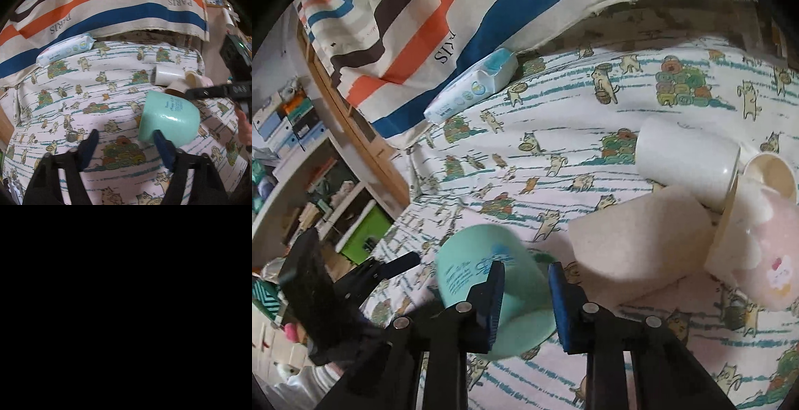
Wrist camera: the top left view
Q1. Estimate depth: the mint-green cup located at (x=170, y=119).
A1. 113 mm.

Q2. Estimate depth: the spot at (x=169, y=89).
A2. 209 mm.

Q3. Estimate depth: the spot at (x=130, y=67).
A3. 331 mm.

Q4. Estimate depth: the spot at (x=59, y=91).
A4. 285 mm.

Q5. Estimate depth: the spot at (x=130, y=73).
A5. 349 mm.

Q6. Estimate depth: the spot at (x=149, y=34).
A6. 409 mm.

